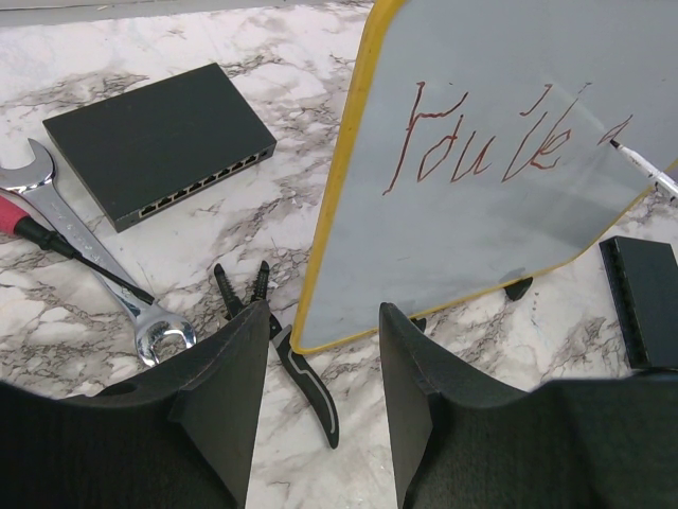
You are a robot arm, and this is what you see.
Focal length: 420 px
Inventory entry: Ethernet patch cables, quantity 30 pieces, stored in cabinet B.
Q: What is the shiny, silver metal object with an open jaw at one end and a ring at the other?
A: A combination wrench
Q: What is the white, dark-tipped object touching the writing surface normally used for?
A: It is normally used for writing or drawing.
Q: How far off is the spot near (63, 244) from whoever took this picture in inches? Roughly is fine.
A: ~12 inches.
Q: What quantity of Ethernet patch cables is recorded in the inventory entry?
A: 30 pieces
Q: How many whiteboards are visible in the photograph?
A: There is one whiteboard visible.
